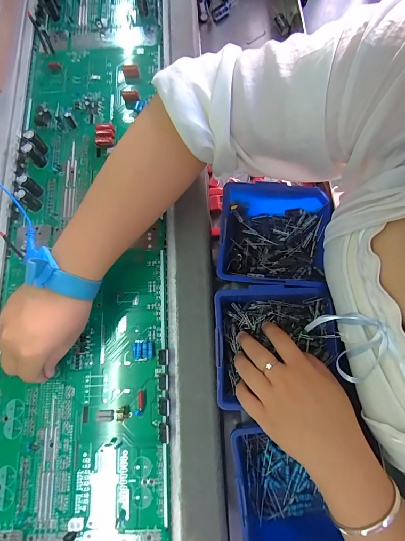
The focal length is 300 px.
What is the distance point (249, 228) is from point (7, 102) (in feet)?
1.192

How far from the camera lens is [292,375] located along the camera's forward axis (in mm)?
265

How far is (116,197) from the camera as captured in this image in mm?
280

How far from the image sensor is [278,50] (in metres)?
0.231

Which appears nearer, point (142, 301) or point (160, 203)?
point (160, 203)

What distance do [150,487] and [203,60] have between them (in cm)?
39.1

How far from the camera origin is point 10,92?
40.6cm

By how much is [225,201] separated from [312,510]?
34.7 cm

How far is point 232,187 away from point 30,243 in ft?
0.723

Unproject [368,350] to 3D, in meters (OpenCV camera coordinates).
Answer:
(0.141, 0.068, 0.258)

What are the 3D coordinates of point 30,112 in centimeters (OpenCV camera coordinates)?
(-23.0, -21.0, 40.4)

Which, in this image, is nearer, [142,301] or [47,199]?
[142,301]

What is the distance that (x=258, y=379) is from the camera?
0.280 m

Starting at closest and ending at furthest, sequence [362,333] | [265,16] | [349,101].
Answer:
[349,101] < [362,333] < [265,16]

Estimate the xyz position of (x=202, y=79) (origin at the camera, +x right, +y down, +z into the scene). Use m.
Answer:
(0.000, -0.155, 0.246)

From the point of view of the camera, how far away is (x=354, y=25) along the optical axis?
192 mm

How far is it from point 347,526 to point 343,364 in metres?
0.121

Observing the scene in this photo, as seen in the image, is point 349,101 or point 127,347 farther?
point 127,347

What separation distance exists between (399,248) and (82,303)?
0.880ft

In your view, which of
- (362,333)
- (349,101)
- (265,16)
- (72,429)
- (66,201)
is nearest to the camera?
(349,101)

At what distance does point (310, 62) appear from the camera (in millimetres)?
210

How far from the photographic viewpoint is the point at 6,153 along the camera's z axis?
385mm

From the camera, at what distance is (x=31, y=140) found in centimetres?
37.1
